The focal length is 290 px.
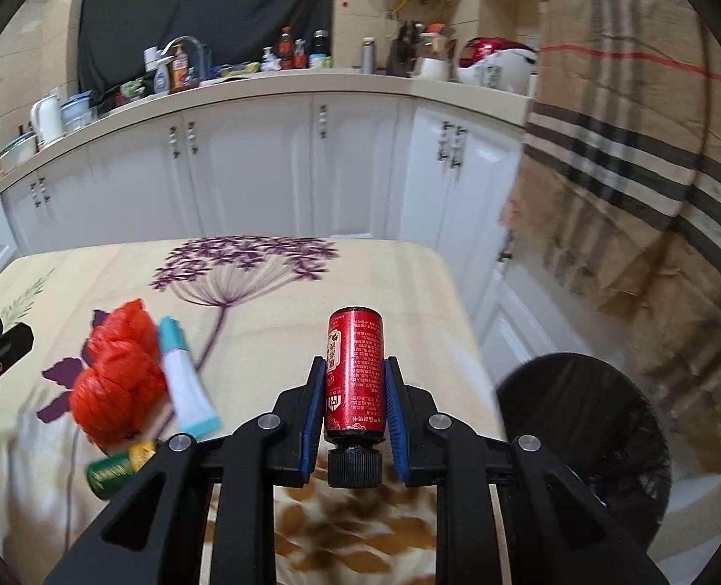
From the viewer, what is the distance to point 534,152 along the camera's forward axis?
0.382 metres

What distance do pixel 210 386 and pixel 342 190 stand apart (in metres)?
0.987

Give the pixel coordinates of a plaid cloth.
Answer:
[632, 143]

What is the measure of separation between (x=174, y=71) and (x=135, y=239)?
2.910 feet

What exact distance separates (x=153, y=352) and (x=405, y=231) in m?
1.088

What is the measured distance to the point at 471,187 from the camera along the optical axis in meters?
0.655

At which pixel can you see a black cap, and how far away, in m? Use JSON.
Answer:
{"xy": [355, 467], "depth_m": 0.088}

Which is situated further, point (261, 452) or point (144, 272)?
point (144, 272)

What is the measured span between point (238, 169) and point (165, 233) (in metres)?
0.397

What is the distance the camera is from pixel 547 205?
372 mm

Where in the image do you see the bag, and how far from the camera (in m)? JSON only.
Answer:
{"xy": [117, 377], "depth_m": 0.108}

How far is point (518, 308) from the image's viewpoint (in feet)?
1.818

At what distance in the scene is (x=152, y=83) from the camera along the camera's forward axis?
92.1cm

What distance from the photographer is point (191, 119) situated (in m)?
0.716

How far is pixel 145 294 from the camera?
8.09 inches

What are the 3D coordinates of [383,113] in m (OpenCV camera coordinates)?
(0.080, -0.606, 0.864)

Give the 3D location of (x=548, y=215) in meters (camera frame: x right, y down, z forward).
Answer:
(0.289, -0.118, 0.374)

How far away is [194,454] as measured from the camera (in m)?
0.060

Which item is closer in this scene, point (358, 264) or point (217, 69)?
point (358, 264)

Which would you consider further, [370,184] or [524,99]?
[370,184]

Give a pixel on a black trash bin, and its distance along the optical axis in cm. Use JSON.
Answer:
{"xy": [585, 444], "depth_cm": 25.7}
